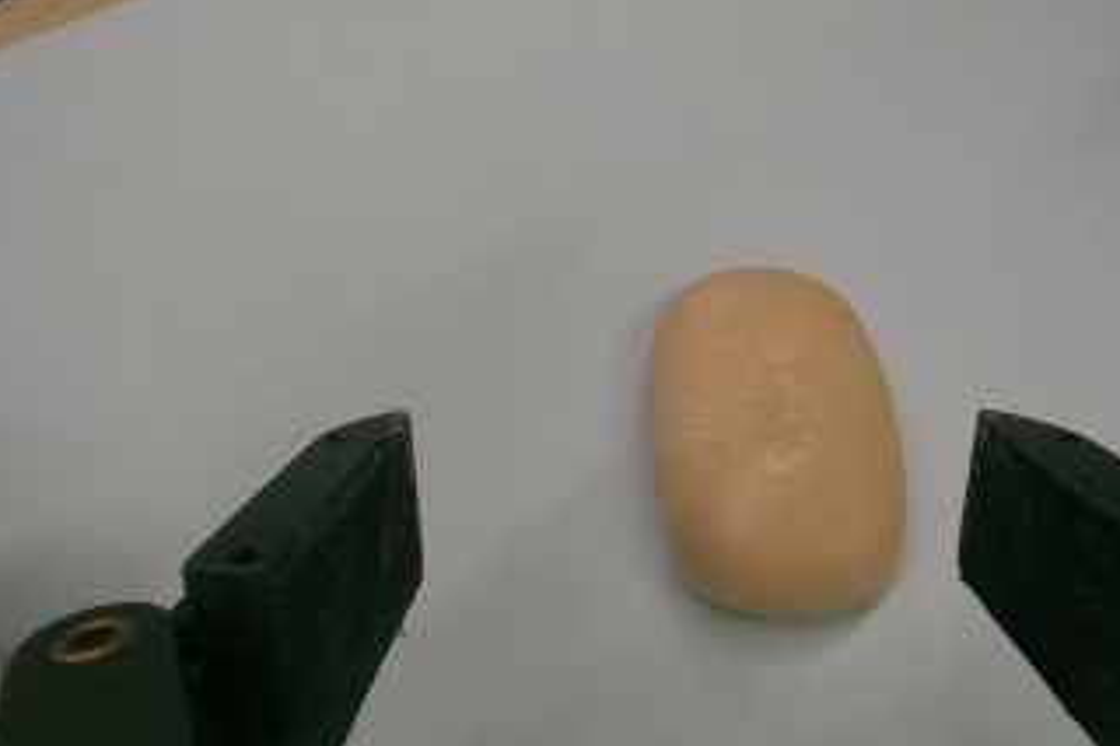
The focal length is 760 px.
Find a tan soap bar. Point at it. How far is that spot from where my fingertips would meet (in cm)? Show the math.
Where the fingertips would meet: pixel (681, 457), depth ~ 11.2 cm
Tan soap bar: pixel (778, 474), depth ~ 16.5 cm
Ahead = object depth - fingertip depth = 16.5 - 11.2 = 5.3 cm
Right of the fingertips ~ 2.6 cm
Down from the fingertips ~ 0.7 cm
Total distance = sqrt(ahead**2 + right**2 + down**2) = sqrt(5.3**2 + 2.6**2 + 0.7**2) = 5.9 cm
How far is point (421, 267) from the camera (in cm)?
22.7
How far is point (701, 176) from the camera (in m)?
0.24
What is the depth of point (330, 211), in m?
0.24
